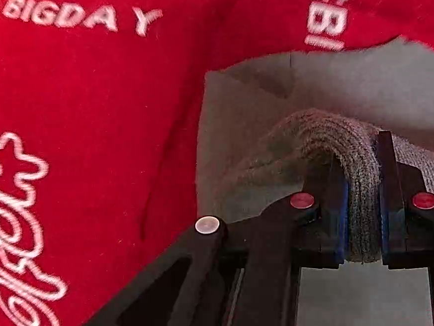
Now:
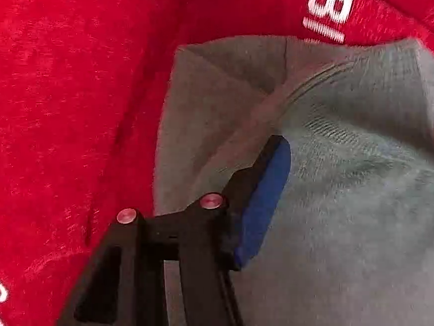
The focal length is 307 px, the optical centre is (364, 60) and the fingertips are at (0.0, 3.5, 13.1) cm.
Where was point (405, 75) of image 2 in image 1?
[398, 68]
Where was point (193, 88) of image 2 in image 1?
[222, 103]
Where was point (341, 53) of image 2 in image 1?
[341, 58]
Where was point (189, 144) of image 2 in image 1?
[224, 147]
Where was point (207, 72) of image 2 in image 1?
[229, 88]
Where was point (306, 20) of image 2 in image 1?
[309, 37]
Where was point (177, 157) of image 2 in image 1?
[215, 158]
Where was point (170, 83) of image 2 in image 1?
[203, 101]
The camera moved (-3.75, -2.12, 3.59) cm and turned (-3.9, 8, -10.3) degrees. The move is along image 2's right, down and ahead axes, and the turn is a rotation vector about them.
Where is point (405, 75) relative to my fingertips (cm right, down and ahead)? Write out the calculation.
Match in image 1: (398, 68)
Lens distortion: small
Corrected for the turn = (398, 68) rotated by (3.9, -8, 10.3) degrees = (355, 49)
Shift in x = 355 − 405 = -50 px
Pixels from centre = 355 − 364 = -9 px
Depth = (focal length × move right − pixels from centre × move ahead) ÷ shift = (307 × (-3.75) − (-9) × 3.59) ÷ (-50) = (-1151.25 − (-32.31)) ÷ (-50) = -1118.94 ÷ (-50) = 22.4 cm
Right of the camera = (x − centre x) × depth ÷ focal length = (405 − 364) × 22.4 ÷ 307 = 3.0 cm
Down from the camera = (y − centre y) × depth ÷ focal length = (75 − 60) × 22.4 ÷ 307 = 1.1 cm
From the fingertips = (right, down, depth) − fingertips = (3.0, 1.1, 22.4) − (0.0, 3.5, 13.1) = (3.0, -2.4, 9.3) cm
Is that point where the fingertips would close? no
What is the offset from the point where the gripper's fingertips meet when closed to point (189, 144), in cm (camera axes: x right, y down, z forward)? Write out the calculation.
Match in image 1: (224, 147)
Lens distortion: too large to triangulate
Depth by eye ≈ 13.4 cm
Right of the camera ≈ -8.9 cm
Down from the camera ≈ 4.2 cm
From the fingertips = (right, down, depth) − fingertips = (-8.9, 4.2, 13.4) − (0.0, 3.5, 13.1) = (-8.9, 0.7, 0.3) cm
Is that point where the fingertips would close? no
